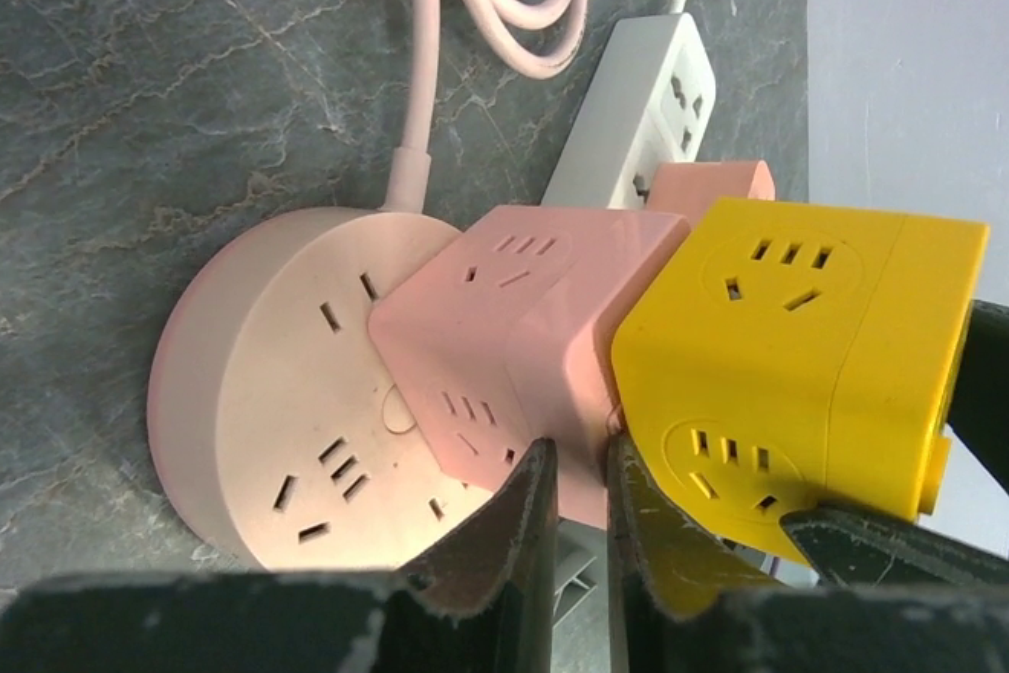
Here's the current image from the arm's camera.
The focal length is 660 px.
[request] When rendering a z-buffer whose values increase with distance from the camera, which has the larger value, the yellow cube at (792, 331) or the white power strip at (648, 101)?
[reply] The white power strip
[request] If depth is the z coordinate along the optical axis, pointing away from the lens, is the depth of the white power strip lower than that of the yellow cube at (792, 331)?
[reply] No
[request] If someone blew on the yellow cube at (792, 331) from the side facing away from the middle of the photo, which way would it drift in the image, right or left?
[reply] Left
